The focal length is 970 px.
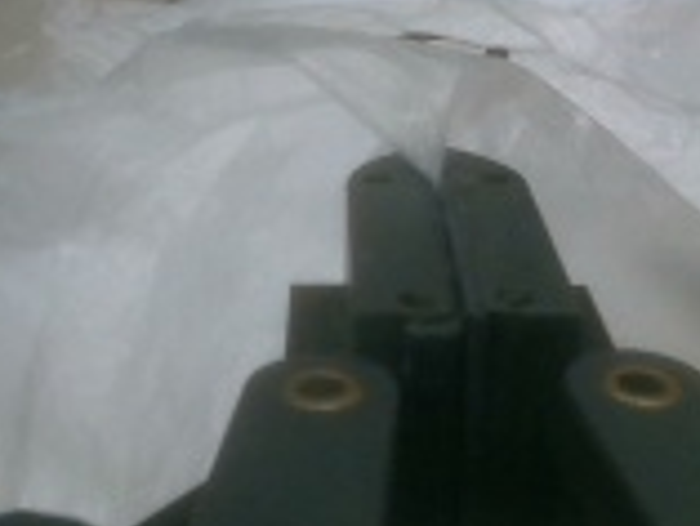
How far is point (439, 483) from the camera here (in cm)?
8.1

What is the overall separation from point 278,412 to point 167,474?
20.5cm

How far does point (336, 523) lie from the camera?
5.8cm

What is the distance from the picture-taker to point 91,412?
28.0 centimetres

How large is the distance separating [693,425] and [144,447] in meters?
0.221

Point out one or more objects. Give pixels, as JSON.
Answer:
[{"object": "plastic bag", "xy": [135, 109]}]

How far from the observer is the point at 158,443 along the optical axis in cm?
27.0

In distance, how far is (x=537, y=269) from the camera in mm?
84

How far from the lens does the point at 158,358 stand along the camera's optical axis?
28.7 cm

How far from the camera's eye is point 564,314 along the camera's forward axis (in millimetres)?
77

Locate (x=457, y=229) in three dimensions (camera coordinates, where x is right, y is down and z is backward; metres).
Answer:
(0.010, -0.003, -0.092)

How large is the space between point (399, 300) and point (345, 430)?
0.017 metres

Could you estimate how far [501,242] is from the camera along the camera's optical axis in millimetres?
89

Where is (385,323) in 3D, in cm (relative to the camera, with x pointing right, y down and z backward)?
(0.3, 0.5, -7.9)
